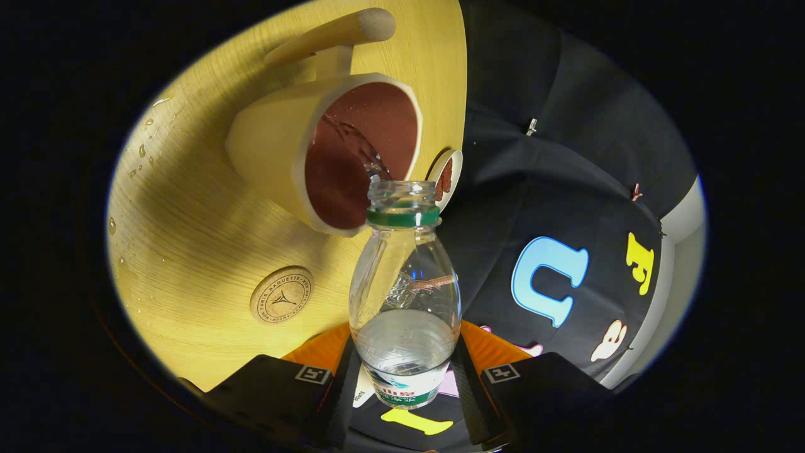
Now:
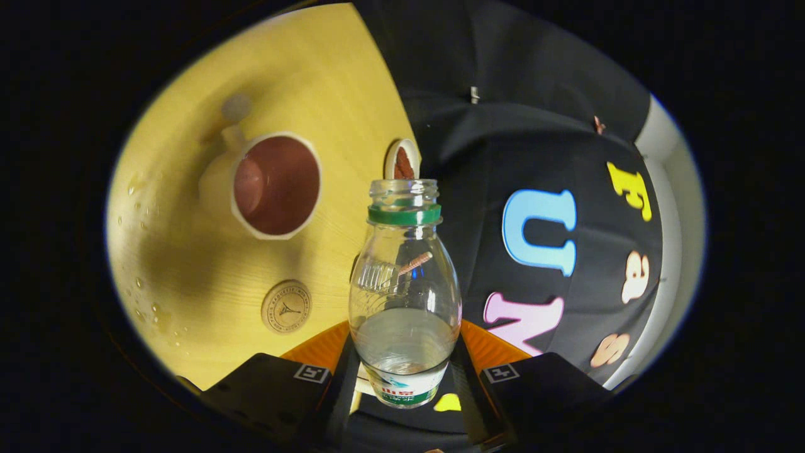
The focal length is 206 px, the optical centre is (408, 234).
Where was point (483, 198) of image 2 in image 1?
[507, 232]
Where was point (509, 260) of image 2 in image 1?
[509, 299]
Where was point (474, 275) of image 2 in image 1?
[472, 304]
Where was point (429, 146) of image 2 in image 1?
[470, 164]
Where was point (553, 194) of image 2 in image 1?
[571, 249]
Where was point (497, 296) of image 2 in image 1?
[486, 329]
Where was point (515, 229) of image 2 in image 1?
[525, 273]
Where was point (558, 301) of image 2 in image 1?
[538, 347]
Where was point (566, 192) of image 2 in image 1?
[583, 251]
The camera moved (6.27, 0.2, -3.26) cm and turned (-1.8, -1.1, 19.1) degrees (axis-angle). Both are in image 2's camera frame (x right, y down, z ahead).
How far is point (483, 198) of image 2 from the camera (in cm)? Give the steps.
In image 1: (507, 232)
Lens distortion: too large to triangulate
Estimated depth ≈ 66.9 cm
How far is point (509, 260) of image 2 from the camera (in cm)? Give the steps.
In image 1: (509, 299)
Lens distortion: too large to triangulate
Estimated depth ≈ 58.5 cm
